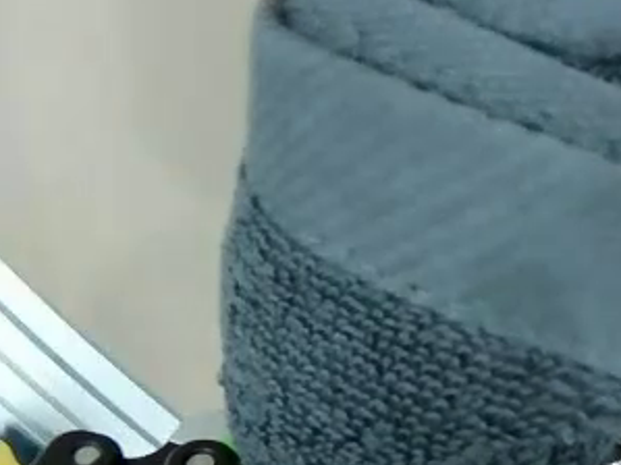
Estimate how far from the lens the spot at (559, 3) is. 3.2 inches
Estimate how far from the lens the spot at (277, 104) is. 3.4 inches
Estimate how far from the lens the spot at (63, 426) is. 19.6 inches
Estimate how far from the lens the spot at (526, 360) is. 3.2 inches
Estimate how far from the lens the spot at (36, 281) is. 12.2 inches
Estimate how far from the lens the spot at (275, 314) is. 3.6 inches
